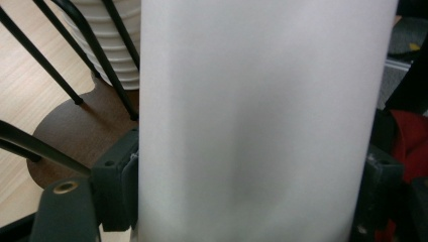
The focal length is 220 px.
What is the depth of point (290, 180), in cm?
5.5
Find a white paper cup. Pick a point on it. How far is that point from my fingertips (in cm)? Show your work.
Where the fingertips would meet: pixel (232, 135), depth ~ 11.4 cm
White paper cup: pixel (263, 121), depth ~ 5.2 cm
Forward = object depth - fingertip depth = 5.2 - 11.4 = -6.2 cm
Right of the fingertips ~ 0.2 cm
Down from the fingertips ~ -0.7 cm
Distance = sqrt(forward**2 + right**2 + down**2) = sqrt((-6.2)**2 + 0.2**2 + (-0.7)**2) = 6.2 cm
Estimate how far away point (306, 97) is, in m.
0.050
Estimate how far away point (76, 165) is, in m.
0.144
